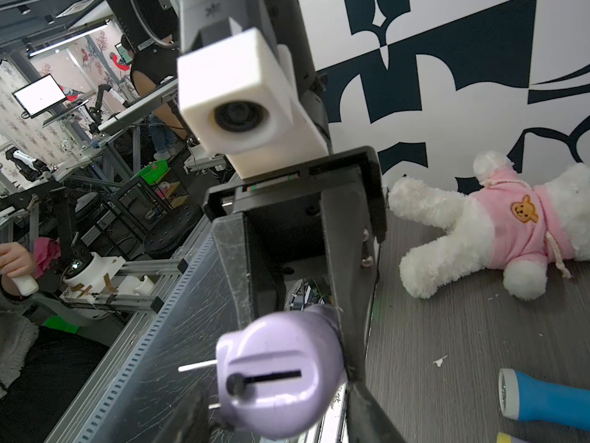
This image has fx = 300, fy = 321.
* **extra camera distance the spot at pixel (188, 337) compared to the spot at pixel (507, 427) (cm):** 26.7
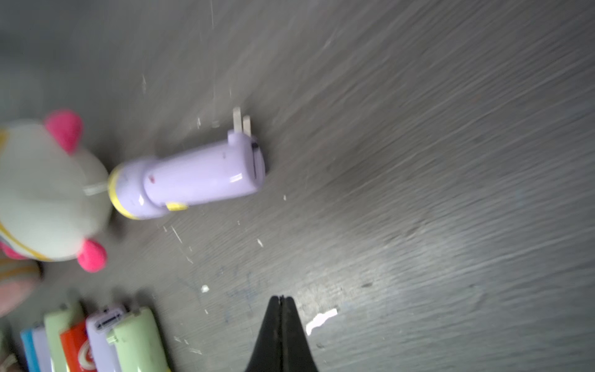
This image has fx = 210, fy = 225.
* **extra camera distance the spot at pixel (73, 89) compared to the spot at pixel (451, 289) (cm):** 11.8
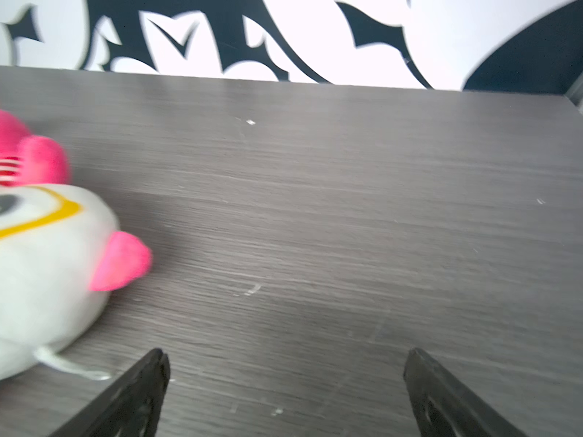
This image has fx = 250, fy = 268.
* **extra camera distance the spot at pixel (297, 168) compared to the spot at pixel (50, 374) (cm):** 10.6
